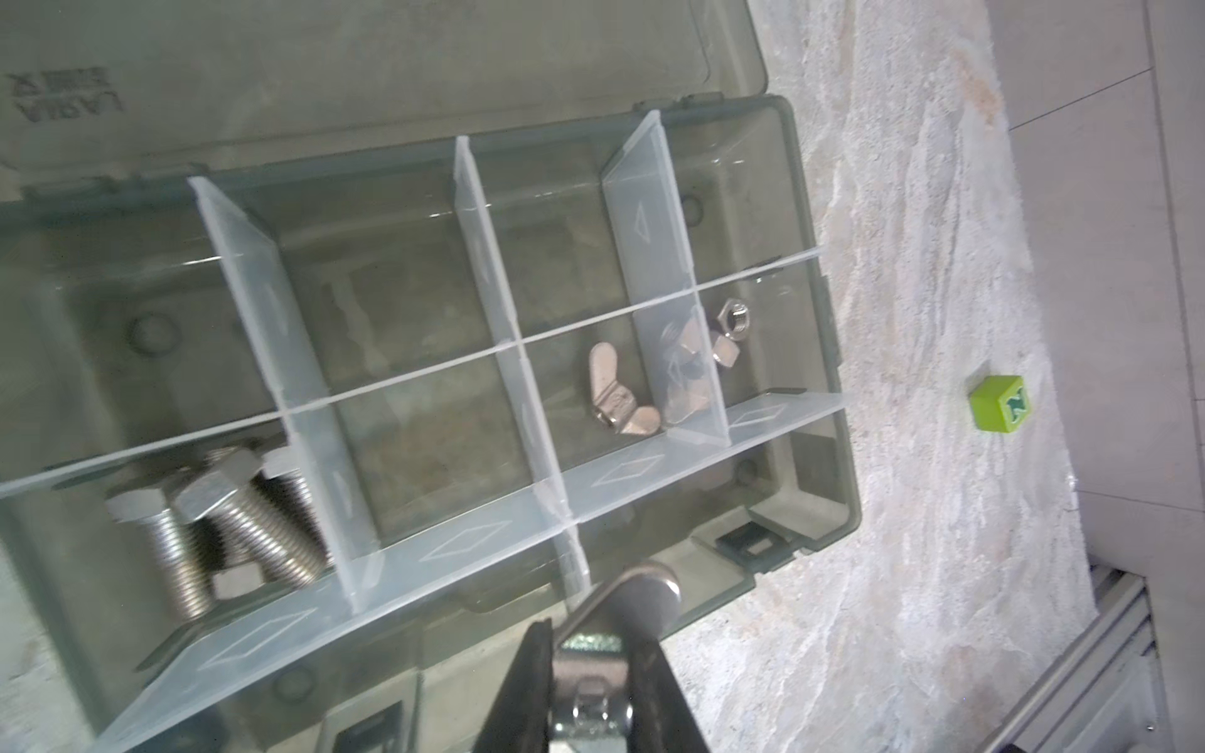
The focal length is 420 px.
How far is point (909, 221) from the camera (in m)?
0.289
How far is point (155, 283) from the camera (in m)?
0.151
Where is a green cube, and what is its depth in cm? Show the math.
Location: (1001, 403)
Endpoints: (999, 374), (999, 432)
Size in pixels = 432 - 374 = 58 px
True size ≈ 4.1 cm
Depth = focal length × true size / size in pixels = 420 × 4.1 / 58 = 29.7 cm
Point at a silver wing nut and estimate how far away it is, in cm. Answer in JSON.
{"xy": [642, 591], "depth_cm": 9.4}
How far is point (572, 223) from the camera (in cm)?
20.3
